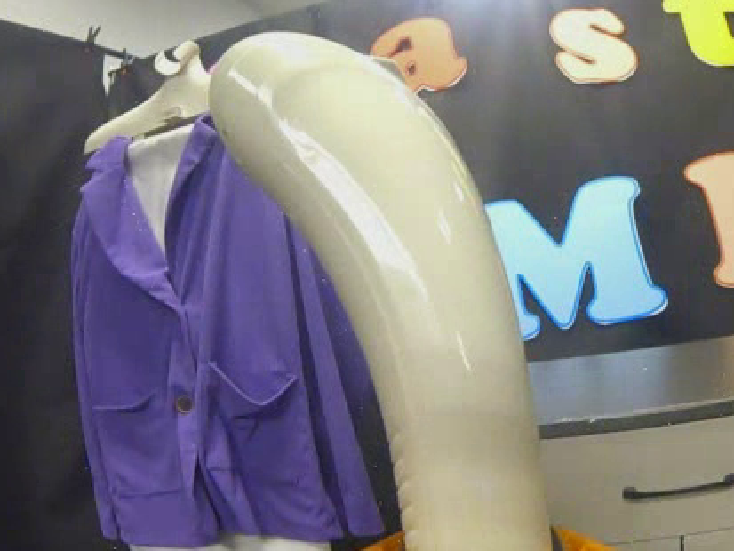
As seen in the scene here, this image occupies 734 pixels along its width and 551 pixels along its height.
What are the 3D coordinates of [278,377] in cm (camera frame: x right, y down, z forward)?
(-10.1, 12.7, 63.1)

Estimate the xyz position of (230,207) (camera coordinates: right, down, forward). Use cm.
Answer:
(-16.3, -9.1, 67.2)

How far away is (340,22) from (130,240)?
3.107 feet

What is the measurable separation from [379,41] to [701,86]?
0.740 meters

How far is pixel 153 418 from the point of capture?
0.654 meters

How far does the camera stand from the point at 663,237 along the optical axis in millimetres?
986

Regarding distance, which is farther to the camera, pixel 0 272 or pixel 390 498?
pixel 0 272

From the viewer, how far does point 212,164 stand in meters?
0.683

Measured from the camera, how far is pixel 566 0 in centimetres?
115.4

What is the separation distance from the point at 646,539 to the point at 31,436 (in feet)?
3.862

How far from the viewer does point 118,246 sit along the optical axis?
69.0 centimetres

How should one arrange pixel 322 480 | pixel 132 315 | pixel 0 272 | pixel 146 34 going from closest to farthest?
1. pixel 322 480
2. pixel 132 315
3. pixel 0 272
4. pixel 146 34

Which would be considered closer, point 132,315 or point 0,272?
point 132,315

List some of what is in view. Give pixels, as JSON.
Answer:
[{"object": "garment steamer", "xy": [409, 331]}, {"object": "hanger", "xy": [157, 103]}]

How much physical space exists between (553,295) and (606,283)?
10.4cm

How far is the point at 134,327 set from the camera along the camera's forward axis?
693 millimetres

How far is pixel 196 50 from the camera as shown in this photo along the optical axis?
2.530 feet

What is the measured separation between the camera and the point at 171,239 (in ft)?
2.265
